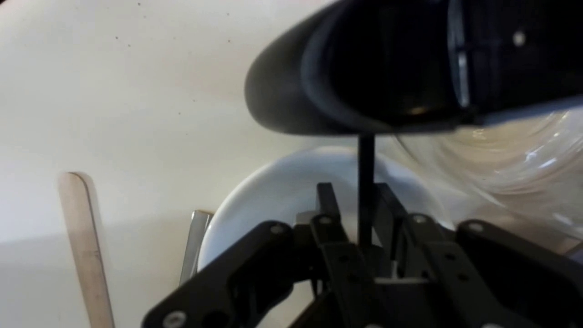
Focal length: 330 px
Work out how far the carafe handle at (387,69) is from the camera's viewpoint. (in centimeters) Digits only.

6.1

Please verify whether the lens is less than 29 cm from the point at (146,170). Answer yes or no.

Yes.

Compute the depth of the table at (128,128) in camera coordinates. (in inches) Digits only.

7.3

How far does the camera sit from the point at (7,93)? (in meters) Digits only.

0.180

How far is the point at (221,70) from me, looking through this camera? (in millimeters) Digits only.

181

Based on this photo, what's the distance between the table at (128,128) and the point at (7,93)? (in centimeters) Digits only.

6.5

